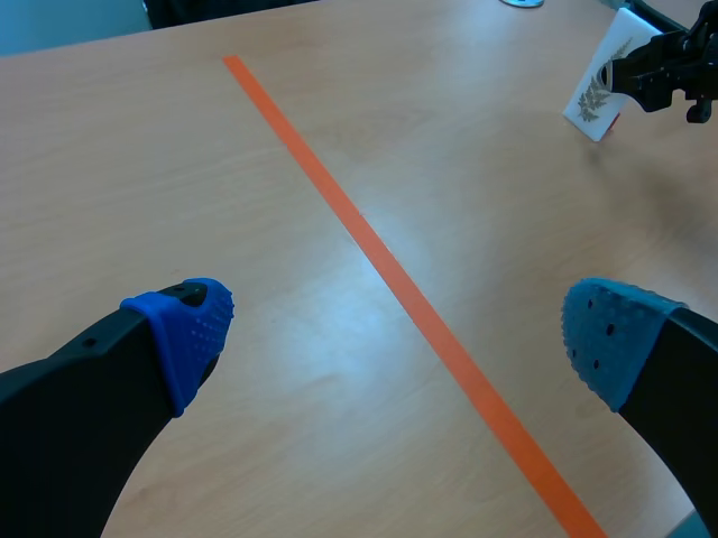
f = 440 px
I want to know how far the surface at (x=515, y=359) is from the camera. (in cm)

30.7

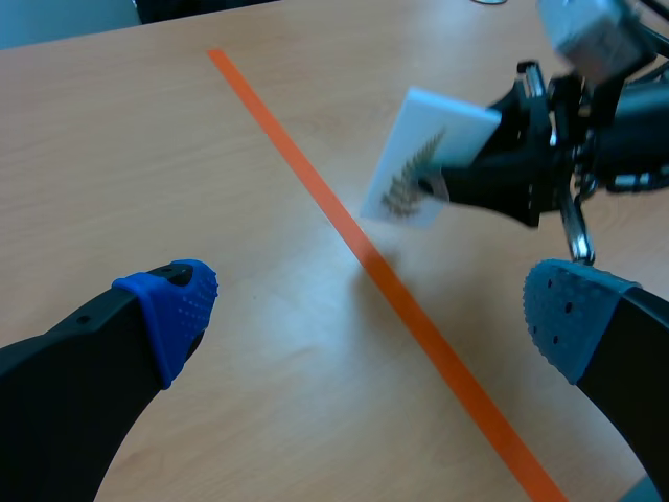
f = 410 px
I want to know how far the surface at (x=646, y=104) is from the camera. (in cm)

20.0

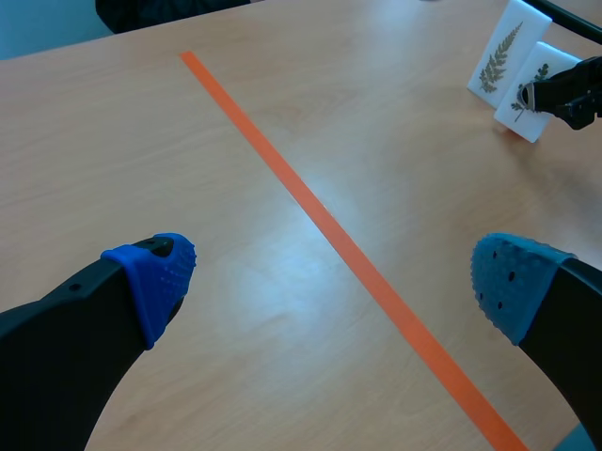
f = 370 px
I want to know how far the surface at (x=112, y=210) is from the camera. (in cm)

34.3

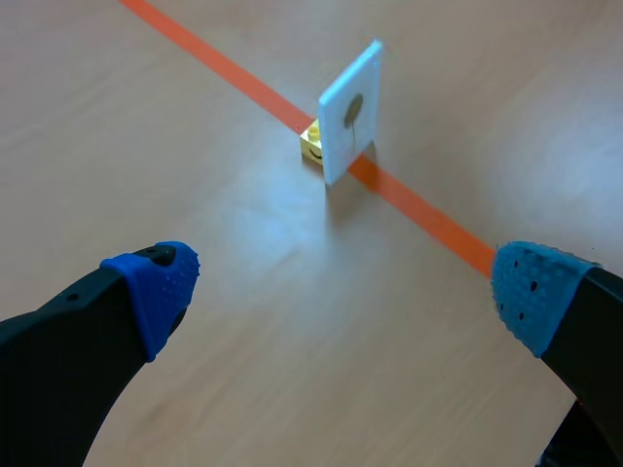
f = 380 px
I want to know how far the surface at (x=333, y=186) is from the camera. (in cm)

27.1

